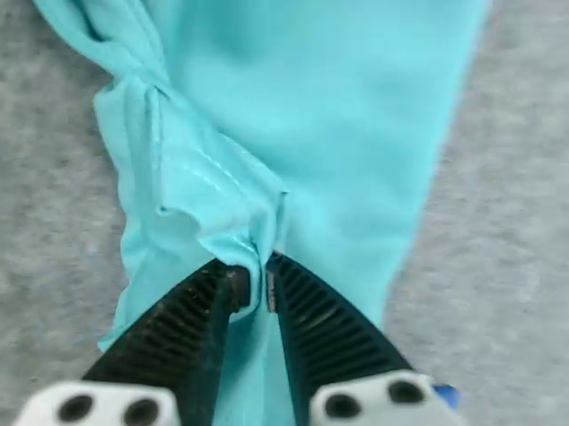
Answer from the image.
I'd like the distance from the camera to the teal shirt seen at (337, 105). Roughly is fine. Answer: Somewhere near 14 cm.
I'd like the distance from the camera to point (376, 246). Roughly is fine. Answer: Somewhere near 16 cm.
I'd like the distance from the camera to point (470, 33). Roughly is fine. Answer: Somewhere near 13 cm.
